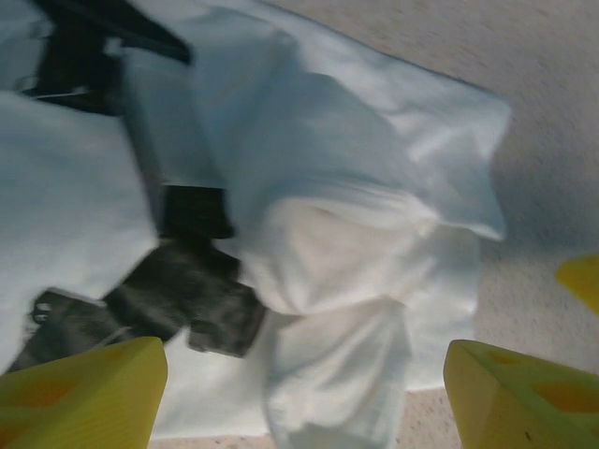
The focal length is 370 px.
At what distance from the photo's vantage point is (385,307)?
0.201 meters

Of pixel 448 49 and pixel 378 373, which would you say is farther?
pixel 448 49

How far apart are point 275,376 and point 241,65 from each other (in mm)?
164

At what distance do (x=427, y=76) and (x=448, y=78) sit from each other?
0.078 ft

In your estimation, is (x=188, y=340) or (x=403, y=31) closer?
(x=188, y=340)

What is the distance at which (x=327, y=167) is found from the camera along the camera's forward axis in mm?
138

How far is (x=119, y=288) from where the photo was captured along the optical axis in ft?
0.522

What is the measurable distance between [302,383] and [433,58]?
0.786ft

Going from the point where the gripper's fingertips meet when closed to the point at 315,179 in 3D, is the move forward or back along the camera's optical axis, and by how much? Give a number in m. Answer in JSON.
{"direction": "forward", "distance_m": 0.043}

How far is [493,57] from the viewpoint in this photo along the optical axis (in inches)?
11.47

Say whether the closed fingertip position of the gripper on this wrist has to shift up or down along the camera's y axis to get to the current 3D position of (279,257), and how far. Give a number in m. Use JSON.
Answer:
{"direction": "up", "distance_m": 0.020}

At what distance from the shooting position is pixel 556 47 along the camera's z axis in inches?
12.71

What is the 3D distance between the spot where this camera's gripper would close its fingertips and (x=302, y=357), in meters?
0.090

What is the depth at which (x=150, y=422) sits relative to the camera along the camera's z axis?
8.7cm

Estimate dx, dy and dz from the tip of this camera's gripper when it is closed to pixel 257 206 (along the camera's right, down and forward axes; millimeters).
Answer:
(-18, -42, 58)

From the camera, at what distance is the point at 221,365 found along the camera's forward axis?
0.606 ft

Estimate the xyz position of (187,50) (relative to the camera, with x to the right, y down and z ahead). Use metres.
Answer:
(-0.058, -0.090, 0.188)

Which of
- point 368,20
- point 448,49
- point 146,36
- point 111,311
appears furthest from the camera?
point 448,49

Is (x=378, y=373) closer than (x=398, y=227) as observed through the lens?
No

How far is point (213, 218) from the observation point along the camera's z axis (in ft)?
0.588

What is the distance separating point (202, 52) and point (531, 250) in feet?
1.003

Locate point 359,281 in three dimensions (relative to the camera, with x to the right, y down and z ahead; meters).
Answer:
(0.027, 0.026, 0.166)

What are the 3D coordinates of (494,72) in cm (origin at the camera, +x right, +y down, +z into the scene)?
(15.8, -12.3, 29.2)

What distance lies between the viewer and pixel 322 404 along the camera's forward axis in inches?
7.02

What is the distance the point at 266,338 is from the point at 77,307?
0.090m

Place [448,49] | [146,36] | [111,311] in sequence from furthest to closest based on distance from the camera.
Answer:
[448,49]
[146,36]
[111,311]
